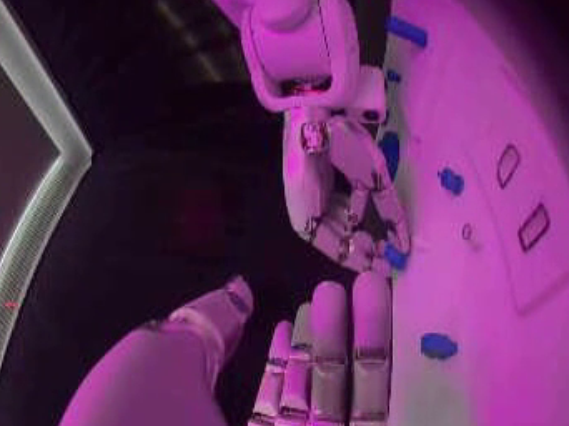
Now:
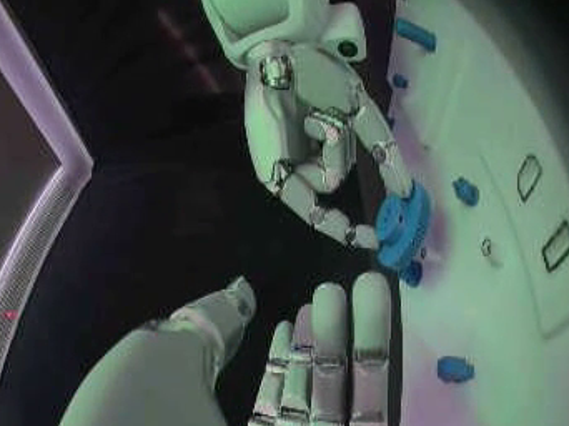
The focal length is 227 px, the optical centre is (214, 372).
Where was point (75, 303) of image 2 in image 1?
[75, 292]
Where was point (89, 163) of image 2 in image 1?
[88, 153]
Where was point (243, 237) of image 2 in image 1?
[242, 226]
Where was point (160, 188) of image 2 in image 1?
[160, 178]
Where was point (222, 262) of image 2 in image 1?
[221, 250]
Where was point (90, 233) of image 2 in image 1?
[90, 223]
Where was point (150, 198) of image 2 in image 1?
[150, 188]
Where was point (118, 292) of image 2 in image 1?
[119, 280]
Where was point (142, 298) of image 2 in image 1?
[142, 286]
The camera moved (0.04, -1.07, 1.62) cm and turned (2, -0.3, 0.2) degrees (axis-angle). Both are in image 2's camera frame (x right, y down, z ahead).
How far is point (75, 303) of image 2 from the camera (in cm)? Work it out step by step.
Match in image 1: (75, 292)
Lens distortion: too large to triangulate
Depth ≈ 99.2 cm
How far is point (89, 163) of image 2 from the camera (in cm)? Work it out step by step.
Match in image 1: (88, 153)
Lens distortion: too large to triangulate
Depth ≈ 136.7 cm
